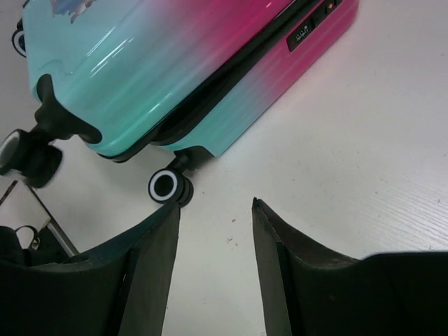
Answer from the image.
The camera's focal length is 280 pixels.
The wheel at x=166, y=186 or the luggage at x=175, y=63: which one is farther away from the camera? Tell me briefly. The wheel is the farther one.
The spot at x=43, y=286 or the combination lock at x=304, y=31: which one is farther away from the camera? Tell me briefly. The combination lock at x=304, y=31 is the farther one.
The spot at x=117, y=131 or the spot at x=139, y=154: which one is farther away from the camera? Tell me briefly. The spot at x=139, y=154 is the farther one.
The spot at x=423, y=242 or the spot at x=338, y=84: which one is farther away from the camera? Tell me briefly. The spot at x=338, y=84 is the farther one.
